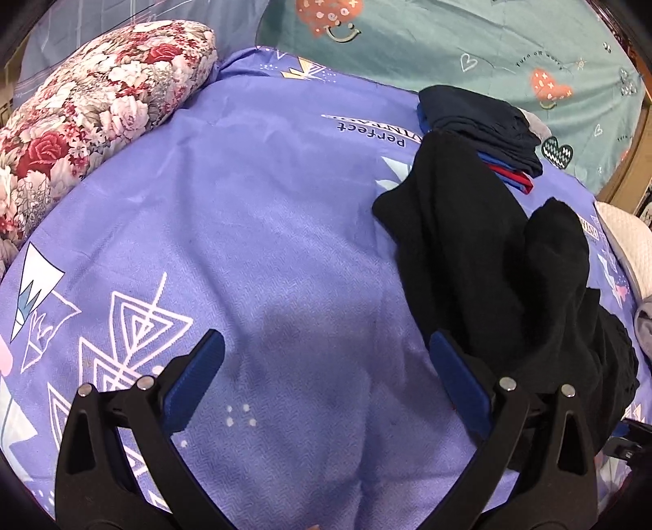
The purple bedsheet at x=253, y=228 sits 21 centimeters from the camera.
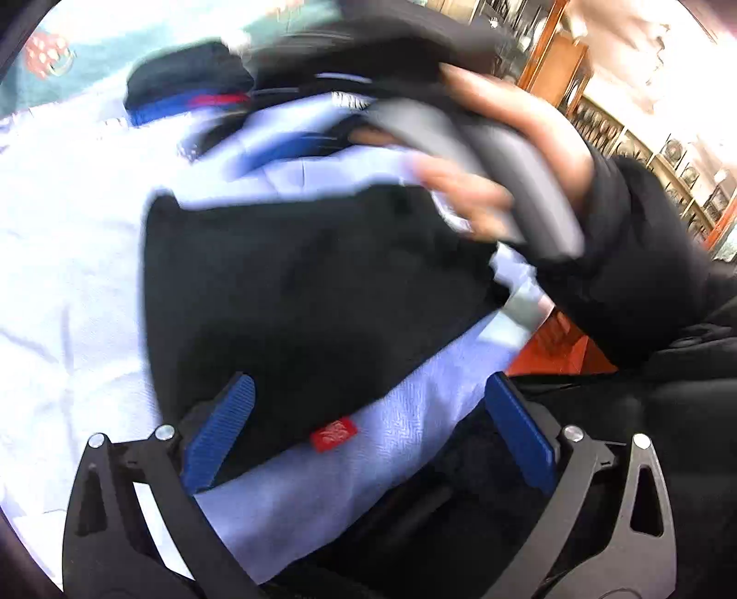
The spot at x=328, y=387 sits 15 centimeters from the camera.
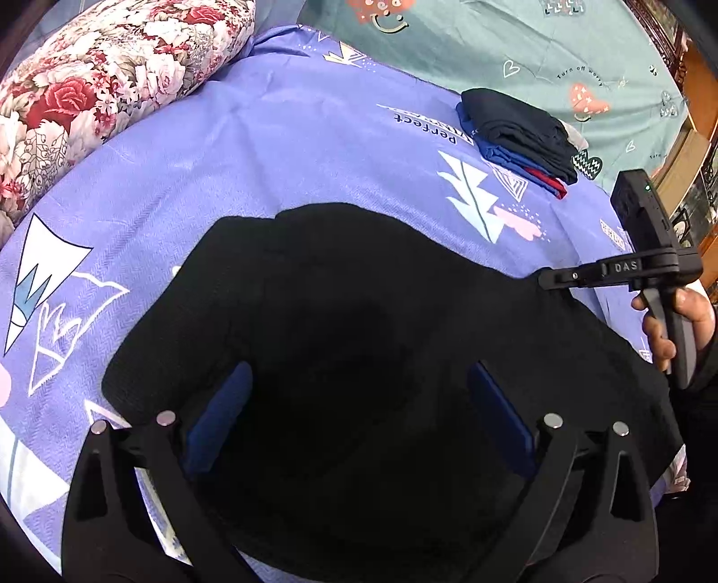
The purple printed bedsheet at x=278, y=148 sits 24 centimeters from the camera.
